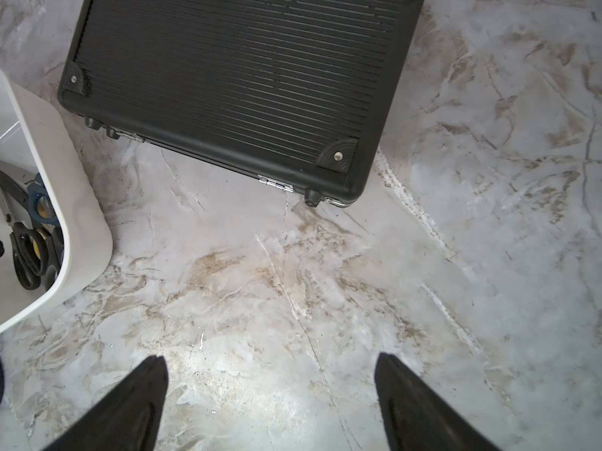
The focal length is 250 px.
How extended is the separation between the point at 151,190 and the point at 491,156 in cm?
33.6

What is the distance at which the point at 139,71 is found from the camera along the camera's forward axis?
0.683 feet

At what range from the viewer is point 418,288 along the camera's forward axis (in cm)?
24.1

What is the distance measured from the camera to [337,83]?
192 millimetres

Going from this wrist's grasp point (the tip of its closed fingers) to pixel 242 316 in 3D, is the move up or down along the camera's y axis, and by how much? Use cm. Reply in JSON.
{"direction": "down", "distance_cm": 3.6}

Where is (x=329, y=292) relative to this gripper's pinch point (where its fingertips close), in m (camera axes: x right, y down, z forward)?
(0.036, 0.010, 0.153)

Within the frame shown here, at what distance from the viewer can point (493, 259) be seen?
0.238 metres

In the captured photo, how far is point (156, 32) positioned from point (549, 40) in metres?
0.339

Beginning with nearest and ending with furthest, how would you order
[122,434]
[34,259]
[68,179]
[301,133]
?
[122,434] < [301,133] < [68,179] < [34,259]

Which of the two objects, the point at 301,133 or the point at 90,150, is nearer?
the point at 301,133

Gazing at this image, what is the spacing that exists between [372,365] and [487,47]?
287 millimetres

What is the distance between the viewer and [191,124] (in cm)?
20.2

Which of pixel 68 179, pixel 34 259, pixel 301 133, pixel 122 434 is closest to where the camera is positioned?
pixel 122 434

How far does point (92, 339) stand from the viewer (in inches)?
10.47

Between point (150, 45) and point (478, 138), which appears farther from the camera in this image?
point (478, 138)

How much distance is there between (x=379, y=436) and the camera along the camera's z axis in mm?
239

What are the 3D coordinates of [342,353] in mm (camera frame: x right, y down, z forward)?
(37, 113, 244)

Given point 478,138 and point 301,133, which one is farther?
point 478,138

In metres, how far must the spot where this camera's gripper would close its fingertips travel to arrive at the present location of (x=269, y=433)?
0.208

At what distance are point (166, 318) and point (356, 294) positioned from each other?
20.0cm

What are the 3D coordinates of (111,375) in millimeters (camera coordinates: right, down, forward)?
(-213, 157, 262)

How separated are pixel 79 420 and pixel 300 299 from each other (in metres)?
0.199

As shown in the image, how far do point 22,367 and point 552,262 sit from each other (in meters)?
0.562

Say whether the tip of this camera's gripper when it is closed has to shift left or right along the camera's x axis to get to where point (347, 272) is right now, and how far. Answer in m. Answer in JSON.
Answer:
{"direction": "right", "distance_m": 0.053}

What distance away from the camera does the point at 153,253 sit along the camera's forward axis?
0.264 m

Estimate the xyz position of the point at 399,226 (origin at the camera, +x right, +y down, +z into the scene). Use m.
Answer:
(0.089, 0.000, 0.245)

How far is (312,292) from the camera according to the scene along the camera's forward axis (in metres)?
0.249
